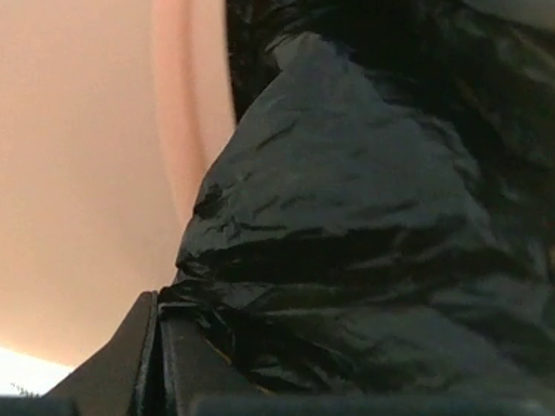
Give me the range from the camera to pixel 311,119. 13.8 centimeters.
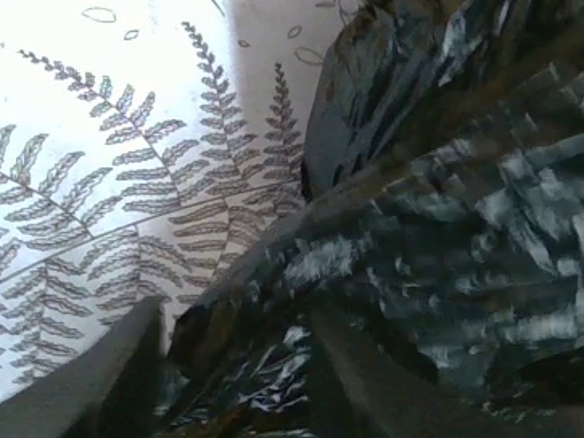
Give me the range from the camera to pixel 435,192. 12.8 centimeters.
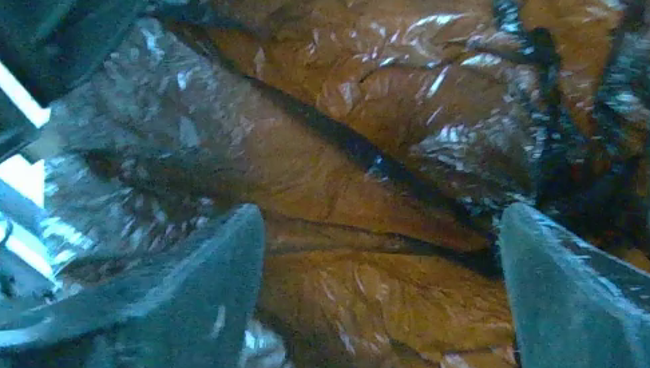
Give me the range from the camera to pixel 134,175. 20.7 centimeters.
